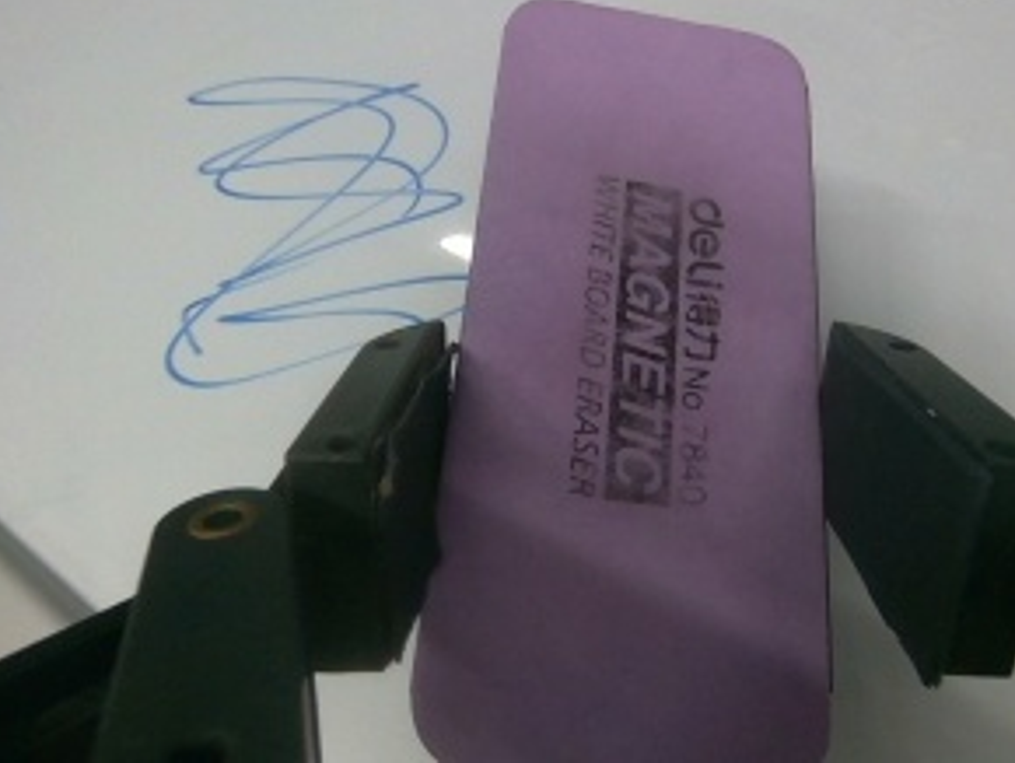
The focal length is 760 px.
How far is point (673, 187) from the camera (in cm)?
9.7
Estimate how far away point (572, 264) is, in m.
0.09
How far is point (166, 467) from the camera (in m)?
0.17
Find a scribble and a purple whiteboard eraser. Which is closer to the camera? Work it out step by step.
Scribble: at (351, 278), depth ≈ 18.8 cm
Purple whiteboard eraser: at (624, 642), depth ≈ 8.0 cm
Comparison: 8.0 < 18.8
Closer to the camera: purple whiteboard eraser
